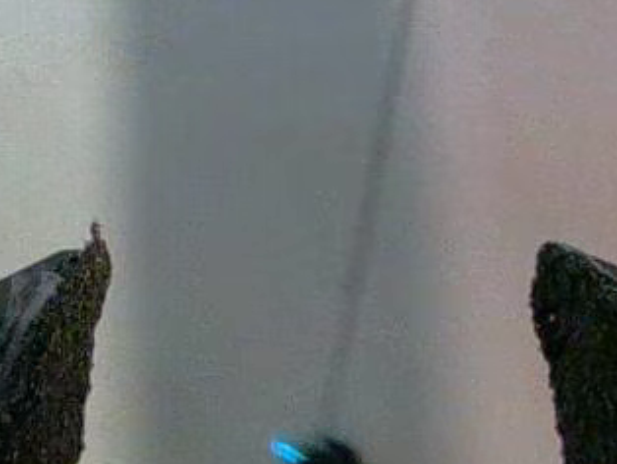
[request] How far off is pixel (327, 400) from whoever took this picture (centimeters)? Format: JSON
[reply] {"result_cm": 68.7}
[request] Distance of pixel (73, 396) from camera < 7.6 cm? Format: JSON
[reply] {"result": false}
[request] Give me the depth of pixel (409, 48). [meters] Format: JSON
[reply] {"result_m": 0.762}
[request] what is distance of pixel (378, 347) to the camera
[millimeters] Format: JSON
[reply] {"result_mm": 692}
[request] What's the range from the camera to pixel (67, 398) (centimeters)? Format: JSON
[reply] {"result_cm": 9.5}
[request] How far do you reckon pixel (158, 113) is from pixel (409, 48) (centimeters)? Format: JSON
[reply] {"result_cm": 25.6}
